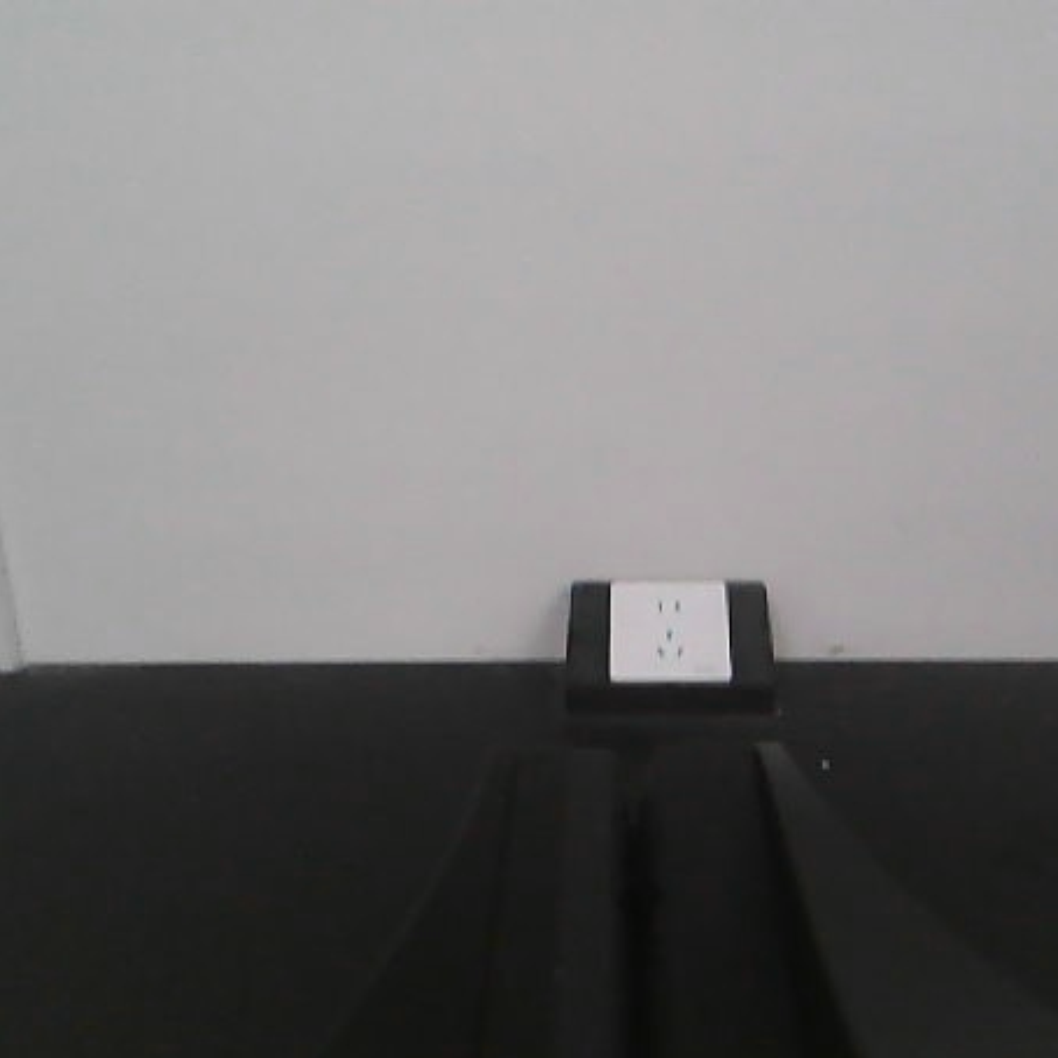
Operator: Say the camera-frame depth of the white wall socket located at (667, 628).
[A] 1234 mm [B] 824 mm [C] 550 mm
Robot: [B] 824 mm
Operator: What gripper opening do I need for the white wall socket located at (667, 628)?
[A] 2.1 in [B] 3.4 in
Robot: [B] 3.4 in
